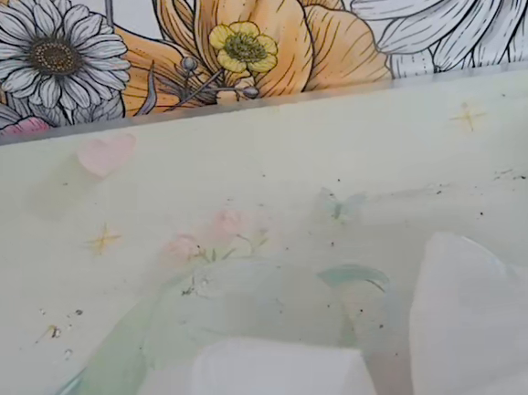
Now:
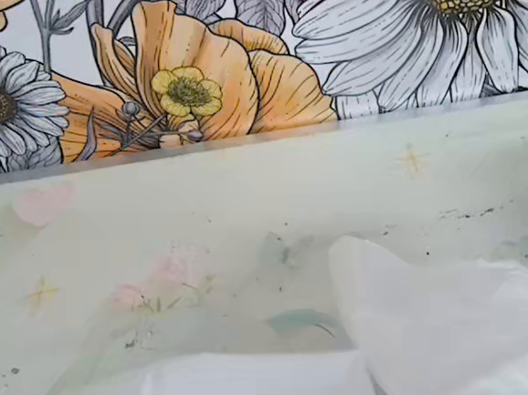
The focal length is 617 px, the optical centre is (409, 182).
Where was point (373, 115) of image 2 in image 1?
[428, 74]
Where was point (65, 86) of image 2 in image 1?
[126, 39]
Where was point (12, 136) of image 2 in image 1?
[77, 89]
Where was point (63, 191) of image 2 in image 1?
[125, 143]
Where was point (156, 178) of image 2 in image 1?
[213, 133]
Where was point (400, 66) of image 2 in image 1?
[457, 23]
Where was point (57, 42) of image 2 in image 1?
out of view
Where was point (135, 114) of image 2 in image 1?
[193, 69]
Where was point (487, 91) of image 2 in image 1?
out of view
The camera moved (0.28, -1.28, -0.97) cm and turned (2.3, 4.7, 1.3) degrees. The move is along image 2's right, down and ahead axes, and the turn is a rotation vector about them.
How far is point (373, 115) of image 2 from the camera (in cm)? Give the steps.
Match in image 1: (428, 74)
Lens distortion: small, but non-square pixels can throw off triangulation
Depth ≈ 64.8 cm
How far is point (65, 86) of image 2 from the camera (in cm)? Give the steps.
Match in image 1: (126, 39)
Lens distortion: small, but non-square pixels can throw off triangulation
Depth ≈ 55.2 cm
